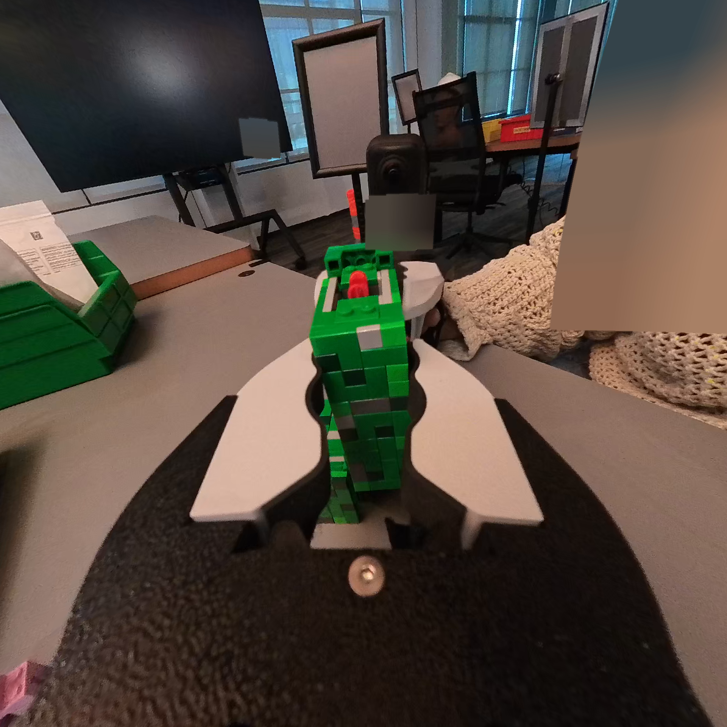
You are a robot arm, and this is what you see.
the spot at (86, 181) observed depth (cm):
193
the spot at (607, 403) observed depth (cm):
24
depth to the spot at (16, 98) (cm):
165
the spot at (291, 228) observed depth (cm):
419
